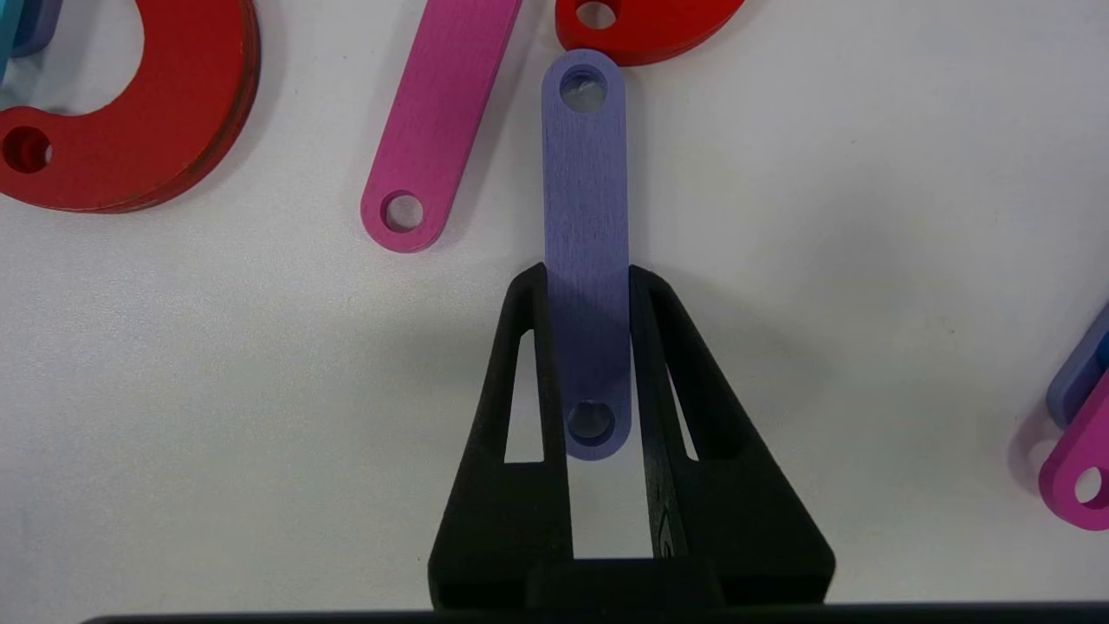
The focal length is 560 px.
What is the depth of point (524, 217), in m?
0.125
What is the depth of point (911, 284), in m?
0.129
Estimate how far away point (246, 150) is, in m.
0.122
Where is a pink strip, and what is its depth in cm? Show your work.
Position in the image: (463, 31)
Edges: (393, 103), (476, 131)
Apparent span = sqrt((476 - 393)^2 + (131 - 103)^2) = 88 px
Real span: about 1.8 cm
Depth = focal length * real span / apparent span = 560 * 1.8 / 88 = 11.5 cm
